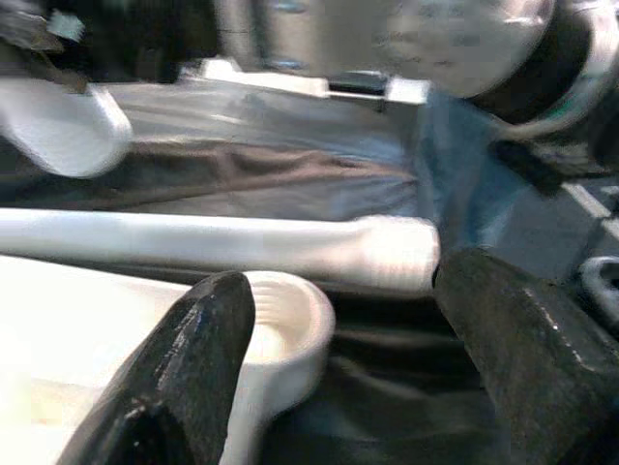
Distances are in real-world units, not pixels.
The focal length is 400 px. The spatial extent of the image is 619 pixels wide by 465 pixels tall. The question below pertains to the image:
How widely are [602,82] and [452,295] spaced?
0.424 feet

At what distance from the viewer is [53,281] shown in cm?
18.3

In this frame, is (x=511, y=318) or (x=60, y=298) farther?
(x=60, y=298)

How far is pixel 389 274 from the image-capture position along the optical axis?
21.4 cm

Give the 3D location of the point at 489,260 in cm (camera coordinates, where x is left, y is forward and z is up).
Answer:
(-4.0, 8.9, -0.6)

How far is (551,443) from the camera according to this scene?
2.40 inches

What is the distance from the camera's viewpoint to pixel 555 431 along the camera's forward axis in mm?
61

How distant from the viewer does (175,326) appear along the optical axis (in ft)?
0.230

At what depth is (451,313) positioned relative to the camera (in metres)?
0.097

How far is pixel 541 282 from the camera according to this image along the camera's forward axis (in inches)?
3.03

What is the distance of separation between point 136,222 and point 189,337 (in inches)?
6.61

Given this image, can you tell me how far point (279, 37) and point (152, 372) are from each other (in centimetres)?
12.1

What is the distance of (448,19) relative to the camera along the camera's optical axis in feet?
0.461

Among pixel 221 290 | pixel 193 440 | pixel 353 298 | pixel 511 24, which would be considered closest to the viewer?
pixel 193 440

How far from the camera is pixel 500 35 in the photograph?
14.8 centimetres

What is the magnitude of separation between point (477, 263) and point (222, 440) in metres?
0.066

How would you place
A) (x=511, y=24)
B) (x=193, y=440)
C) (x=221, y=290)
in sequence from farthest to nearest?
(x=511, y=24) > (x=221, y=290) > (x=193, y=440)

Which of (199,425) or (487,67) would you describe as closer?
(199,425)

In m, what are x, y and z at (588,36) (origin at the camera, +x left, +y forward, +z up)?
(-0.109, 0.155, 0.078)

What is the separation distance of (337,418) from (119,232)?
0.491ft

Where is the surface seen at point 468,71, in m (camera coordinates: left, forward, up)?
(-0.063, 0.160, 0.066)

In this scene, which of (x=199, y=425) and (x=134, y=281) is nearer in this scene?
(x=199, y=425)

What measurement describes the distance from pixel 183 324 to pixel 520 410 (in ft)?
0.203
